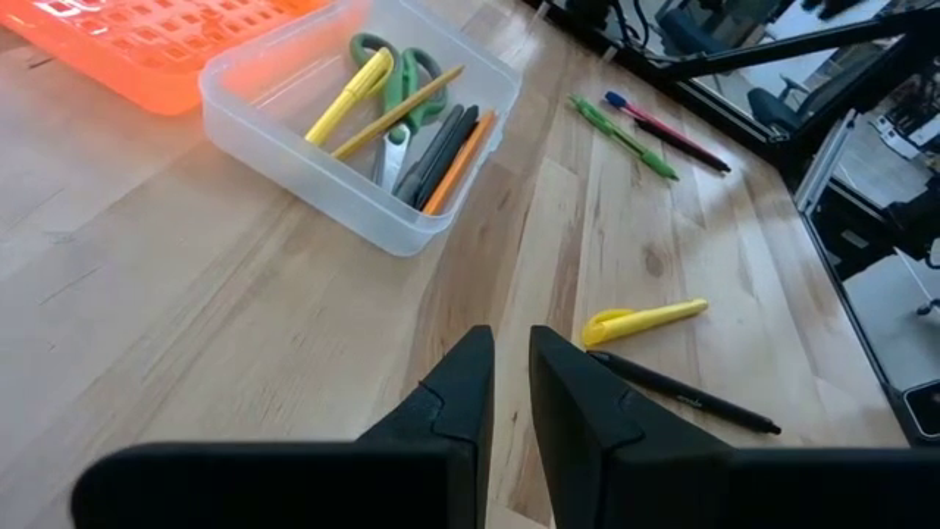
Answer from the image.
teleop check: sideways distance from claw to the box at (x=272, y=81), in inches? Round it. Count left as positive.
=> 5
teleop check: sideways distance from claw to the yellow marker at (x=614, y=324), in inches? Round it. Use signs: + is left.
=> -3
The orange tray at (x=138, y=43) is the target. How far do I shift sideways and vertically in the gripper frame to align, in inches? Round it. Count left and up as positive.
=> [7, 3]
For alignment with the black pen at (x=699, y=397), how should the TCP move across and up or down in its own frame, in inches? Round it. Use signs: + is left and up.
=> [-5, -5]
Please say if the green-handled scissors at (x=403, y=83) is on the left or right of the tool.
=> left
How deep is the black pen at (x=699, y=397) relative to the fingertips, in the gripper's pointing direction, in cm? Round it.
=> 15
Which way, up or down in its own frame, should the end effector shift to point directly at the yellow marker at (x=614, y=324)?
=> down
